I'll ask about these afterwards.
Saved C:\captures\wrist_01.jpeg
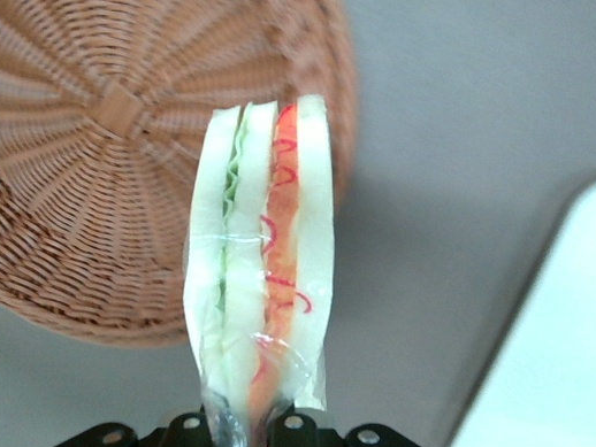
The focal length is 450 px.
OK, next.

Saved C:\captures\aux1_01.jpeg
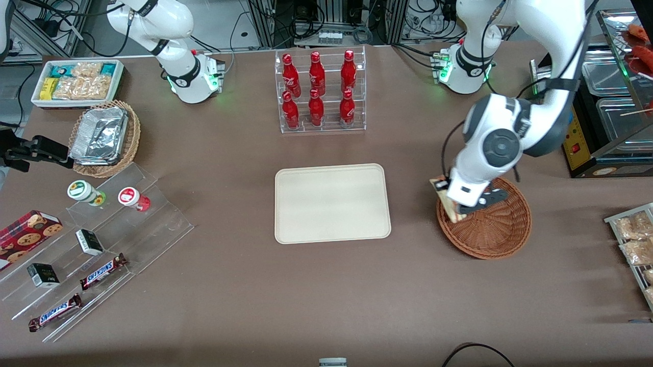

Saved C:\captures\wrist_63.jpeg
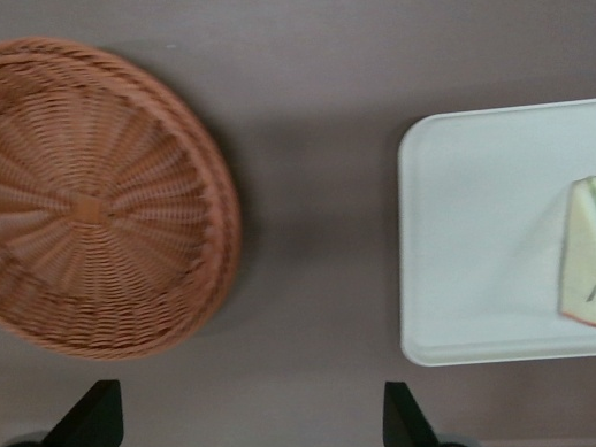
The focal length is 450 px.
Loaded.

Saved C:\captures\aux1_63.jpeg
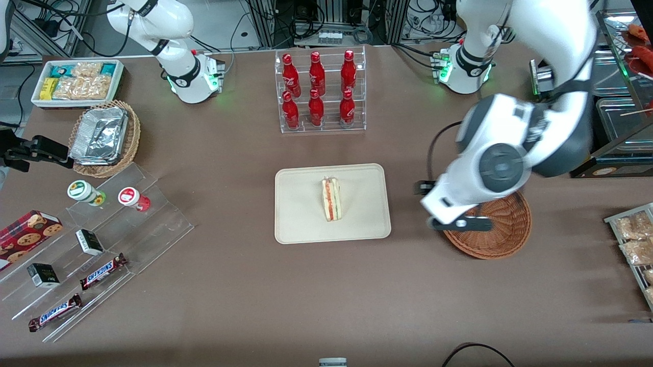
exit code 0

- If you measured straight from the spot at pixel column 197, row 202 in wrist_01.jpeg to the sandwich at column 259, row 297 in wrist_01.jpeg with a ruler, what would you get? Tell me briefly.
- Approximately 4.2 cm.
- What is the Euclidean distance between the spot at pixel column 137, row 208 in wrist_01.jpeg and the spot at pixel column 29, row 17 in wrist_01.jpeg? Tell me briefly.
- ~13.4 cm
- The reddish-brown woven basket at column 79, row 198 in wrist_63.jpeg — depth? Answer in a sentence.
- I'd estimate 41.7 cm.
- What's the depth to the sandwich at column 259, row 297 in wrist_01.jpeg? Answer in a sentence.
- I'd estimate 14.2 cm.
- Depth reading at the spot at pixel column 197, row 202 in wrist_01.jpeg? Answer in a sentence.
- It's roughly 15.9 cm from the lens.
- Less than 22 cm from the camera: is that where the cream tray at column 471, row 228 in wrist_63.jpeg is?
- No.
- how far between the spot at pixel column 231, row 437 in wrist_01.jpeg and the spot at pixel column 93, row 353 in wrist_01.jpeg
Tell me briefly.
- 27.6 cm
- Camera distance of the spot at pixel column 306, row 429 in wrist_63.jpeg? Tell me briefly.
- Approximately 53.0 cm.
